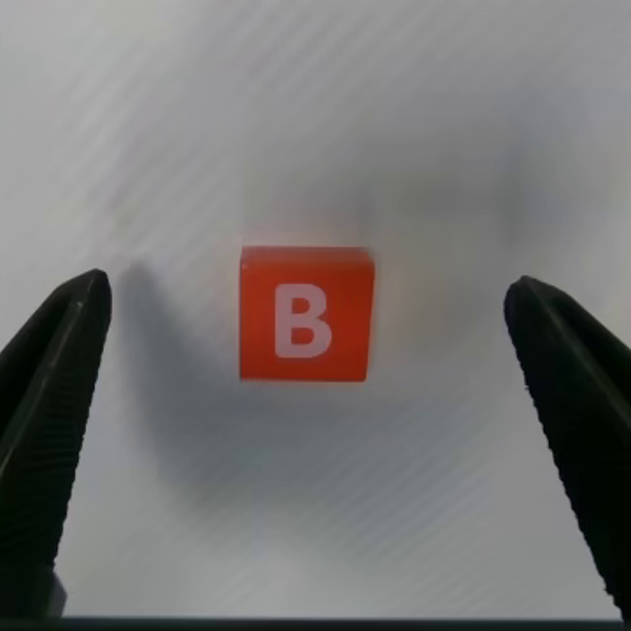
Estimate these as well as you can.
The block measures 3 cm across.
